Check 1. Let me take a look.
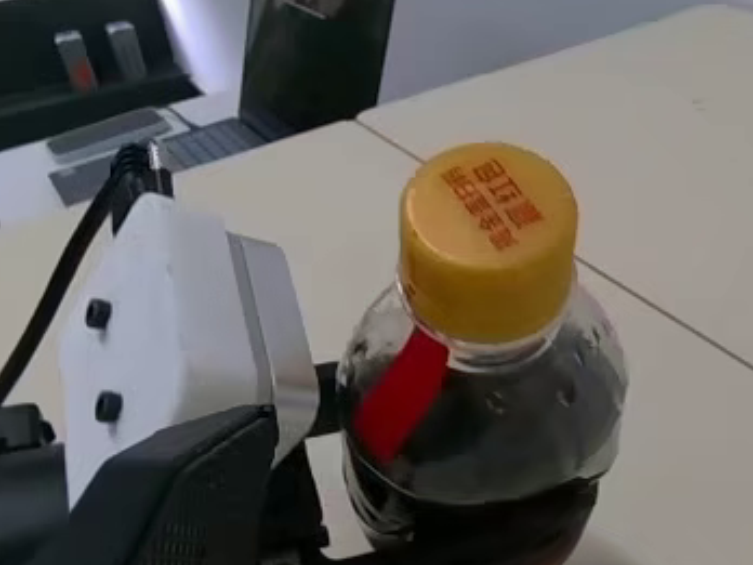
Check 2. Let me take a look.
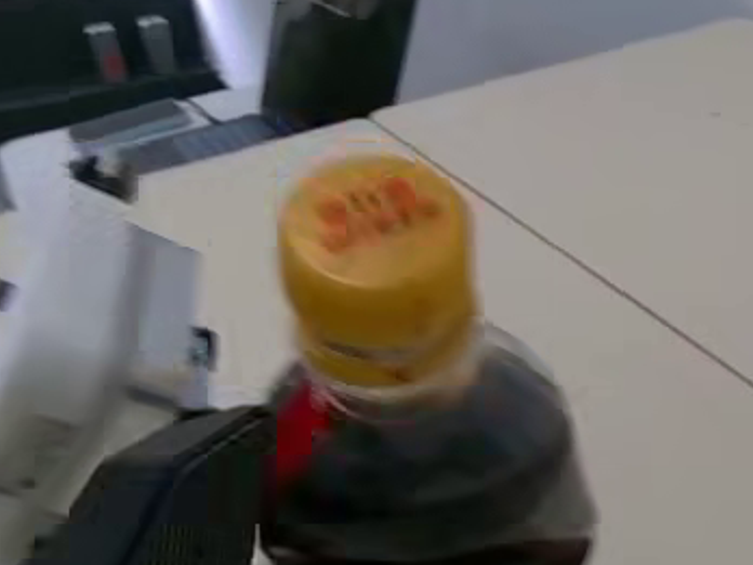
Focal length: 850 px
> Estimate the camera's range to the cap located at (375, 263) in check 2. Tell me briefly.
Around 11.7 cm.
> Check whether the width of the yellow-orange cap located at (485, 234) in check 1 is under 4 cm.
Yes
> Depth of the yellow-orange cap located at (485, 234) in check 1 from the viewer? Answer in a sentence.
I'd say 12.4 cm.
